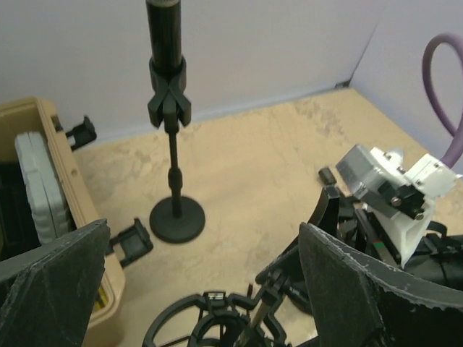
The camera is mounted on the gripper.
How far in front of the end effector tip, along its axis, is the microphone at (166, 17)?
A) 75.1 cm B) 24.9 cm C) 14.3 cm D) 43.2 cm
B) 24.9 cm
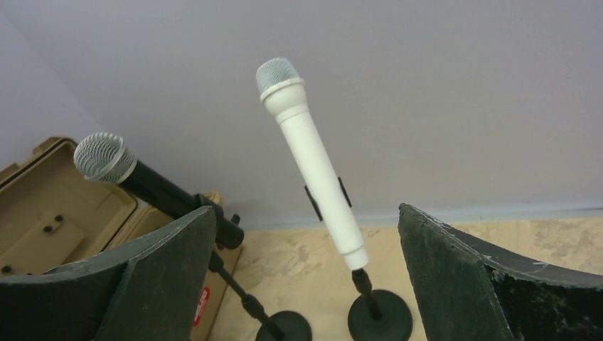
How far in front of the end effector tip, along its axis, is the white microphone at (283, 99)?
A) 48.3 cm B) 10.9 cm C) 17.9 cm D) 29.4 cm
C) 17.9 cm
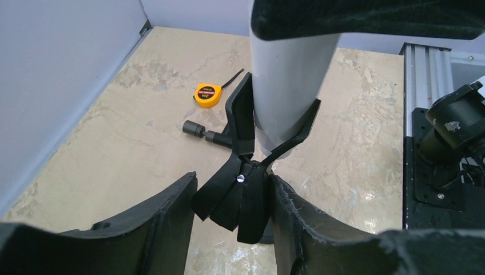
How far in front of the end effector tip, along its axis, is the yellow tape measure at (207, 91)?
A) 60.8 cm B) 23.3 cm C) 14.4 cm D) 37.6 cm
D) 37.6 cm
